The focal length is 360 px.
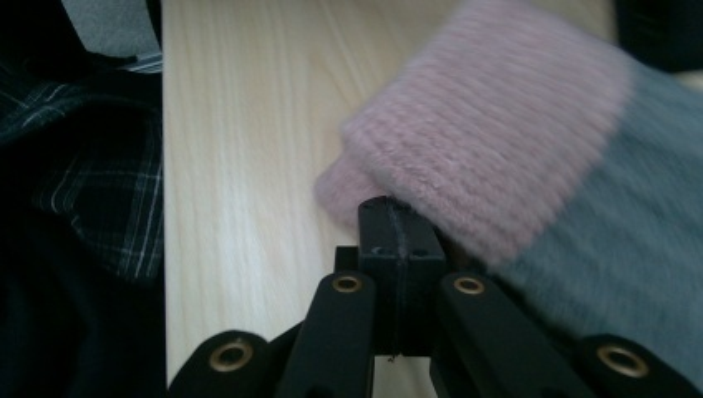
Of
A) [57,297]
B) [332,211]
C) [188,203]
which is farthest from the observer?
[57,297]

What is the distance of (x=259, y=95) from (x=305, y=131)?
0.030 metres

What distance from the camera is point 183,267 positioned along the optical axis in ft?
0.402

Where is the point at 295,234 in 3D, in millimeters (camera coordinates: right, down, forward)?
(-19, 12, 123)

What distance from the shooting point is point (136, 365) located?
21.2cm

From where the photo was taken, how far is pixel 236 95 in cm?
15.4

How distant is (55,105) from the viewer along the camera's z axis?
0.212m

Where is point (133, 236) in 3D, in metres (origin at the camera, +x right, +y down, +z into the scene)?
(-0.138, 0.024, 0.227)

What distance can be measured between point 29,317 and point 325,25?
0.222m

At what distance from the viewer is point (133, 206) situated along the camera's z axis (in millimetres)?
229

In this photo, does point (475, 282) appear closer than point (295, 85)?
Yes

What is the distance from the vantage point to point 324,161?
134 millimetres

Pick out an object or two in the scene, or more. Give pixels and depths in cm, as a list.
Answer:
- plaid sleeve [92, 181]: 23.1 cm

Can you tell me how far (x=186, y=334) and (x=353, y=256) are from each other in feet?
0.217

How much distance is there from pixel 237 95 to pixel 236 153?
0.030m

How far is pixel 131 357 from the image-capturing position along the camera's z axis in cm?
21.2

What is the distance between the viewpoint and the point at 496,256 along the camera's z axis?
0.299ft

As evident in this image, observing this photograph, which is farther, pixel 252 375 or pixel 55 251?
pixel 55 251
